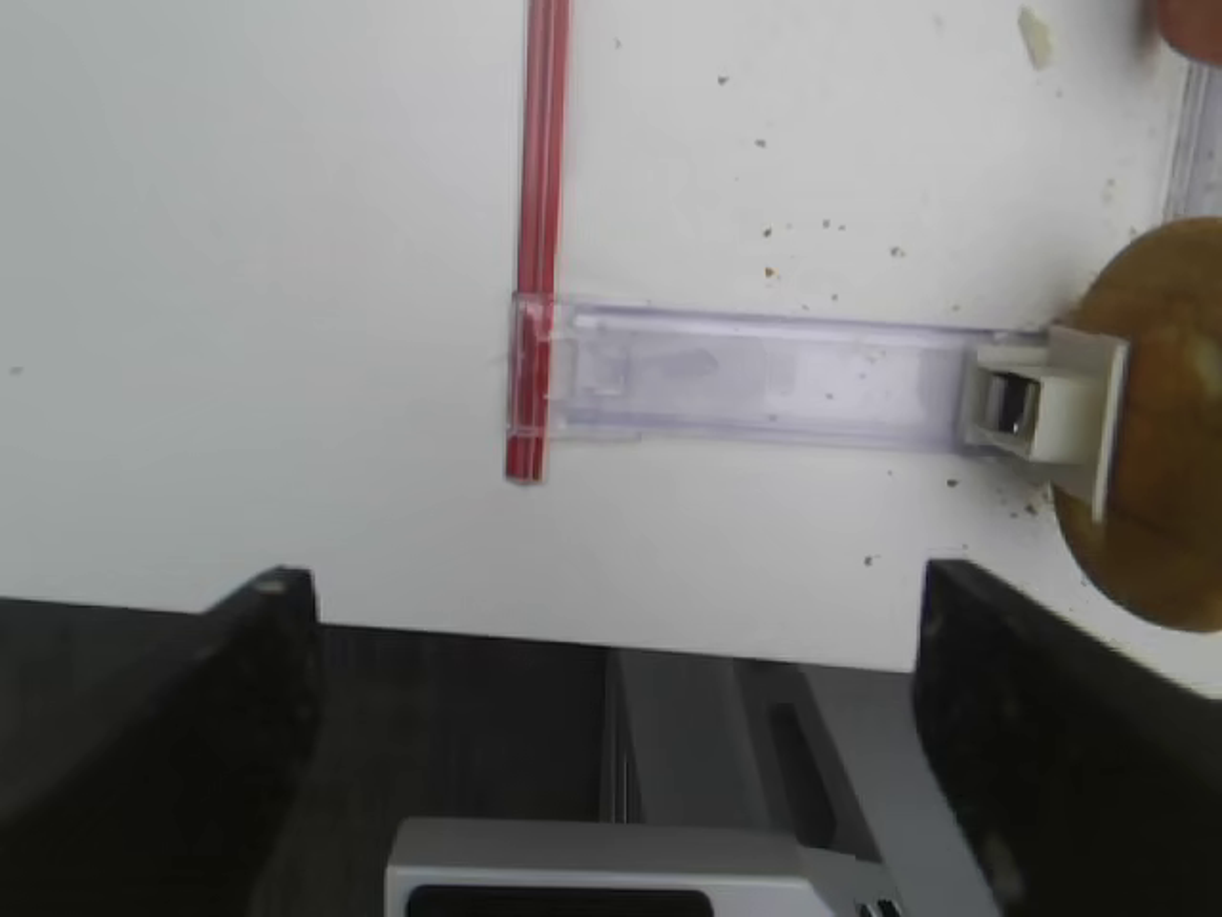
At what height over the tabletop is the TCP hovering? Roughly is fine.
about 6 inches
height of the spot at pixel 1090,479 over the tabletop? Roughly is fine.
about 2 inches
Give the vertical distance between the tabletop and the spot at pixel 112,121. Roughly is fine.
about 0 inches
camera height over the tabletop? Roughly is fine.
about 10 inches
